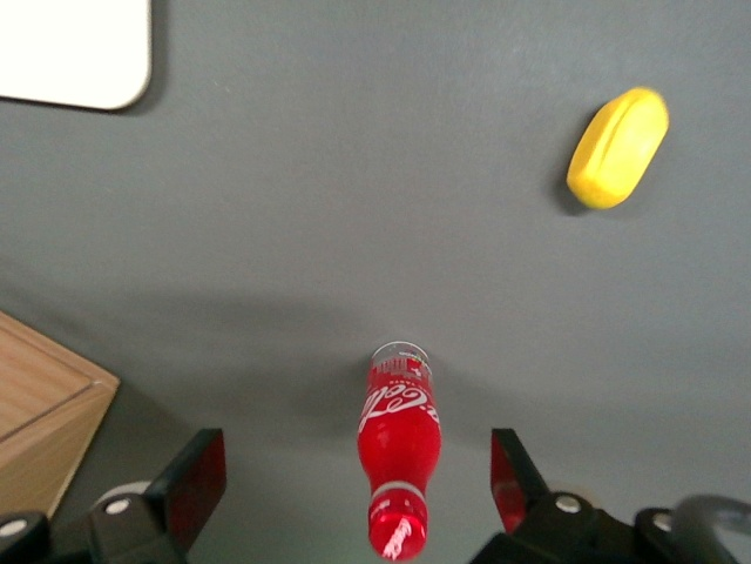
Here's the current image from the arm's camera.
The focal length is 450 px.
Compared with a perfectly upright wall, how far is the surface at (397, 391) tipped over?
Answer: ~1°
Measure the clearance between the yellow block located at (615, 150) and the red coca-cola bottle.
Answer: ~162 millimeters
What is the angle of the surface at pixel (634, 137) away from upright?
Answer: ~80°
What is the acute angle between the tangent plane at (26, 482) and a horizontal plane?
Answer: ~90°
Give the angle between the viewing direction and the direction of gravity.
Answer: ~14°
